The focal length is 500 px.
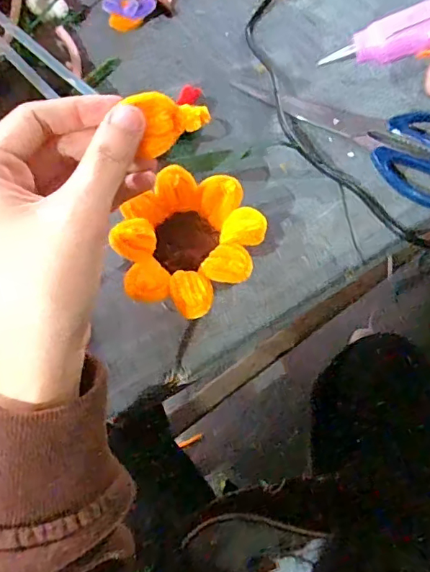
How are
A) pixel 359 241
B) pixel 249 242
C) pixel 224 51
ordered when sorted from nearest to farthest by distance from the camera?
pixel 249 242 → pixel 359 241 → pixel 224 51

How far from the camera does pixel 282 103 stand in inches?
13.87

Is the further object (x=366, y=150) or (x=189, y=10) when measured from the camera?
(x=189, y=10)

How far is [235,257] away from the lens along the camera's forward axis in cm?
27.7

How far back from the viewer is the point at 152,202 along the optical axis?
287 millimetres

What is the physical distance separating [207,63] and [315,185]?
0.413ft

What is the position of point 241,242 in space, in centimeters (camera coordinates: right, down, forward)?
(1.5, -2.5, 28.2)

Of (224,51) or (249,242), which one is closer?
(249,242)

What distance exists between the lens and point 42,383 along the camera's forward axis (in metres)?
0.192

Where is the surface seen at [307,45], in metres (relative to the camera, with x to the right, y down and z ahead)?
(0.071, -0.185, 0.374)

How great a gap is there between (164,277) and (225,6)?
0.809 ft

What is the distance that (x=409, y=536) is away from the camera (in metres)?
0.566

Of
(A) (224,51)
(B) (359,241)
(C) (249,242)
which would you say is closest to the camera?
(C) (249,242)

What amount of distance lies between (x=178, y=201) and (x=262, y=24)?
0.188 metres

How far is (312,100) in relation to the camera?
35.5 centimetres

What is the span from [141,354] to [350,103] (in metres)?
0.230

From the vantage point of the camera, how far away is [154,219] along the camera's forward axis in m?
0.289

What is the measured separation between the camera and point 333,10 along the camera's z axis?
15.19 inches

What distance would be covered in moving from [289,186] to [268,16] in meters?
0.158

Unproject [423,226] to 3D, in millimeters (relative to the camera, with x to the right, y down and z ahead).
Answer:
(132, -38, 316)

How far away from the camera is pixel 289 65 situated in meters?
0.366

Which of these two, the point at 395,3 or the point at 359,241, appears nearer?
the point at 359,241

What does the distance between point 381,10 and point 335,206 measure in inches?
7.08
